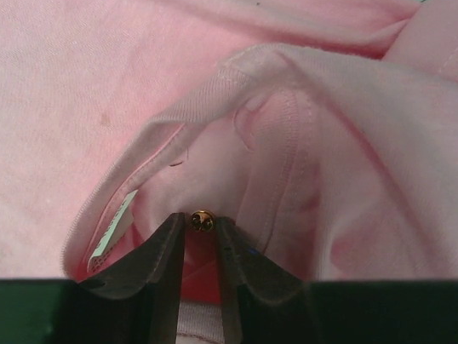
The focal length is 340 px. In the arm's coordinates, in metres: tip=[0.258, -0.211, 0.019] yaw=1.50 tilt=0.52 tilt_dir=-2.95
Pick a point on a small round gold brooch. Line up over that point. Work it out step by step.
Small round gold brooch: at (202, 220)
Going straight down, the gripper lands at: (199, 221)
Error right in the image ~ 0.002 m
Error up in the image ~ 0.003 m
Image right, in the arm's axes = (cos(yaw), sin(yaw)) = (cos(1.50), sin(1.50)) = (0.071, 0.997)
Image up, in the arm's axes = (-sin(yaw), cos(yaw)) = (-0.997, 0.071)
Move = error right * image right + error up * image up = 0.002 * (0.071, 0.997) + 0.003 * (-0.997, 0.071) = (-0.003, 0.002) m
Target = tip + move = (0.258, -0.211) + (-0.003, 0.002) = (0.255, -0.209) m
Length of the move = sqrt((-0.003)**2 + 0.002**2) = 0.004 m
Already lined up (within 0.02 m)? 0.004 < 0.02, so yes
